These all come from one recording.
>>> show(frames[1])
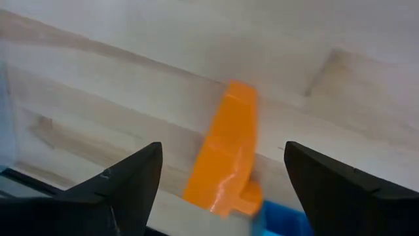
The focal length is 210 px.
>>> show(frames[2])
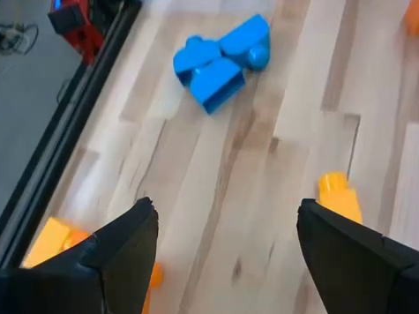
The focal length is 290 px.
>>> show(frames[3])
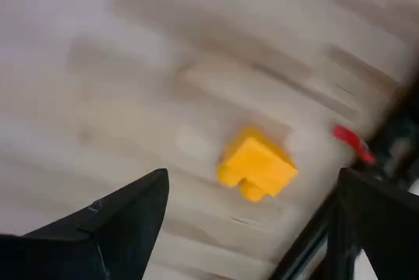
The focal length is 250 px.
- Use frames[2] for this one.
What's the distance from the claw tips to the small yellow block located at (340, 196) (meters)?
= 0.191
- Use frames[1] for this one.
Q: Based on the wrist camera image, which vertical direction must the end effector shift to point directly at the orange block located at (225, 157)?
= down
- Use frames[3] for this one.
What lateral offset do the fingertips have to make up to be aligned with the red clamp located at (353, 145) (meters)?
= right 0.118
